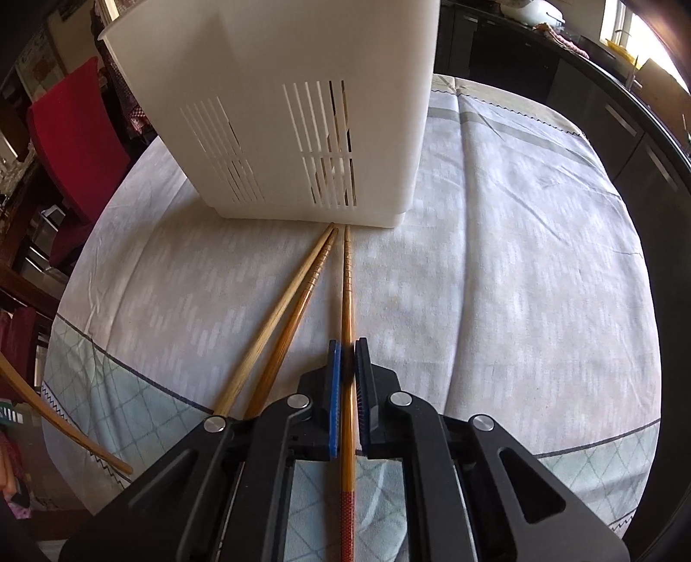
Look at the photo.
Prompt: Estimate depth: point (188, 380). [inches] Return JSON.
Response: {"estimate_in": 5.1}

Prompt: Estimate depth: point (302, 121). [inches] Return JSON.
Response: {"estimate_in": 3.6}

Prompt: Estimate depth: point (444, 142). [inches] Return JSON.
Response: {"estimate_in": 7.6}

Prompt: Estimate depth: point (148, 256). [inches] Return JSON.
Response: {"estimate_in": 6.8}

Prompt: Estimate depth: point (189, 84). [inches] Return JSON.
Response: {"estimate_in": 2.9}

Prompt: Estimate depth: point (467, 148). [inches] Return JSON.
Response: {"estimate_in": 7.4}

